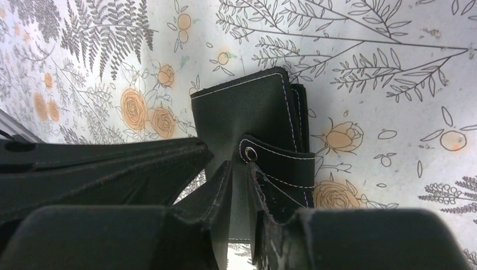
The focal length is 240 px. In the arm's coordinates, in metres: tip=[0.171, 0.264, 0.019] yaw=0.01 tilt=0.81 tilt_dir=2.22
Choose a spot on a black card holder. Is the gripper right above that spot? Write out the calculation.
Black card holder: pixel (251, 118)
Spot straight below the gripper: (245, 164)
Offset right in the picture ≈ 0.004 m
Offset up in the picture ≈ 0.030 m
Picture right, in the arm's axes = (cos(yaw), sin(yaw)) = (cos(0.01), sin(0.01)) = (1.000, 0.010)
Picture up, in the arm's axes = (-sin(yaw), cos(yaw)) = (-0.010, 1.000)
Move = offset right × picture right + offset up × picture up = 0.004 × (1.000, 0.010) + 0.030 × (-0.010, 1.000) = (0.004, 0.030) m
Target = tip + move = (0.171, 0.264) + (0.004, 0.030) = (0.175, 0.294) m
Length of the move = √(0.004² + 0.030²) = 0.030 m
Lined up (within 0.02 m)? 0.030 ≥ 0.02, so no
